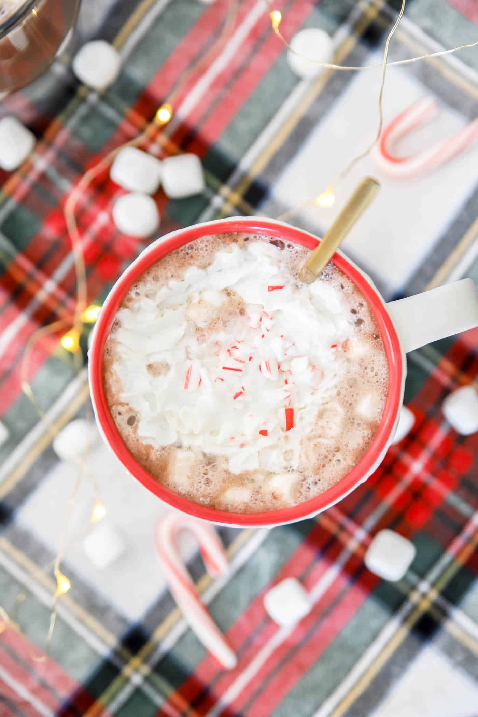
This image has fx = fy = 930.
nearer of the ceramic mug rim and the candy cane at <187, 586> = the ceramic mug rim
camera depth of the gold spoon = 0.27 m
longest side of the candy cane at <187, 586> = 0.06 m
